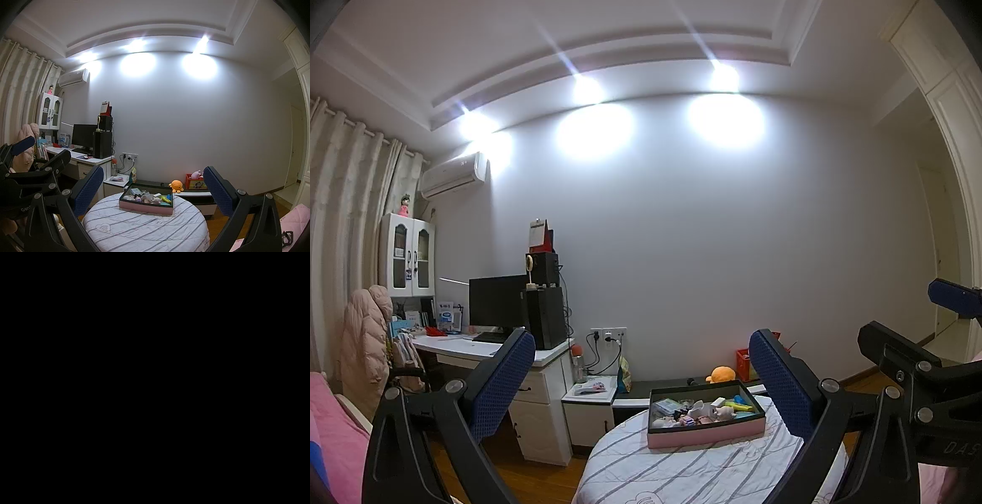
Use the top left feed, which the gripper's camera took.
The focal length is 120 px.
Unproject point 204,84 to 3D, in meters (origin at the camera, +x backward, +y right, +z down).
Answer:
(-1.650, 0.816, -0.761)

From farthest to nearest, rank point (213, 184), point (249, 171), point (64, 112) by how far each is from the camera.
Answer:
point (64, 112) > point (249, 171) > point (213, 184)

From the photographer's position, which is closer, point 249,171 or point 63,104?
point 249,171

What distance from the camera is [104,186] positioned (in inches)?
55.08

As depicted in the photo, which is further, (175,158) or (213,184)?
(175,158)

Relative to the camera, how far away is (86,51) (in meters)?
1.62

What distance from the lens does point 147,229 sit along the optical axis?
0.38 metres

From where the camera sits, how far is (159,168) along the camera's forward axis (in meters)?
1.70

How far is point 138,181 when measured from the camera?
1636mm

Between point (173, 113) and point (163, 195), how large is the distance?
1.23m

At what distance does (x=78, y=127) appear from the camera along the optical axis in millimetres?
1749

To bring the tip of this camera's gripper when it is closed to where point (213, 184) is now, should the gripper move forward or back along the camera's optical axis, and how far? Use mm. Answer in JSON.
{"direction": "back", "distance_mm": 30}

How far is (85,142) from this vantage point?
66.87 inches

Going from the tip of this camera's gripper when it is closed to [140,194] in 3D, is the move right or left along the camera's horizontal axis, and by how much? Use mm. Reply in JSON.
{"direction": "left", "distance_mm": 75}

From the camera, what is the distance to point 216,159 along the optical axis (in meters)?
1.59

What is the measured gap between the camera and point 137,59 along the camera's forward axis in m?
1.82

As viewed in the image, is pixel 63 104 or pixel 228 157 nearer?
pixel 228 157

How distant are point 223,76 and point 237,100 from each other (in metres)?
0.47

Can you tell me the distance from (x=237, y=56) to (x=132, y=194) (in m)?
2.54

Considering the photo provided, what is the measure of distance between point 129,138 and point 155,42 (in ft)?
5.37

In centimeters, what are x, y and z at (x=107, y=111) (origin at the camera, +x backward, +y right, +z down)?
(-159.9, -63.4, -29.8)

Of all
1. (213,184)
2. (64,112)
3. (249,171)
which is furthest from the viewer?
(64,112)

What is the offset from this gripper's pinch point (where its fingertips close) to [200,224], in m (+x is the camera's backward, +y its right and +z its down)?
(-0.263, 0.219, 0.382)

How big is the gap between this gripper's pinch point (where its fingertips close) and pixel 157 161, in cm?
162.8

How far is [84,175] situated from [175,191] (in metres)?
1.18

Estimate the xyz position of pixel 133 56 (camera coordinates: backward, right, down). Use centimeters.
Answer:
(-184.0, -34.9, -140.2)

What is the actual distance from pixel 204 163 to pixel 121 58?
2.30 m
